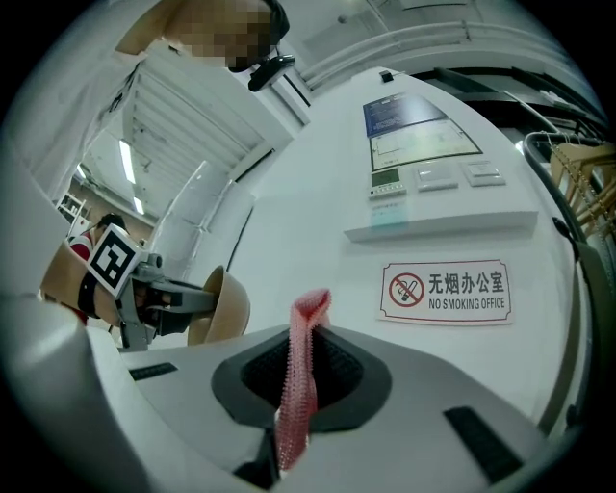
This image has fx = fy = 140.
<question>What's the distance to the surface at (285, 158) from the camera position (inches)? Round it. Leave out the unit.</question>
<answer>37</answer>
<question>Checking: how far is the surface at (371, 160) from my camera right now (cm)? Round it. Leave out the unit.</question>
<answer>38</answer>
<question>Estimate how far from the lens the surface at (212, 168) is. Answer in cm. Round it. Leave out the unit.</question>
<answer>62</answer>
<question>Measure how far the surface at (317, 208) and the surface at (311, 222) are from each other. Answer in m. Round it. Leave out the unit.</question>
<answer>0.06</answer>
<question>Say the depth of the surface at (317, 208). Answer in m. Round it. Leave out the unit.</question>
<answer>0.49</answer>
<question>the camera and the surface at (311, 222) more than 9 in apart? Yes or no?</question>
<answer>Yes.</answer>
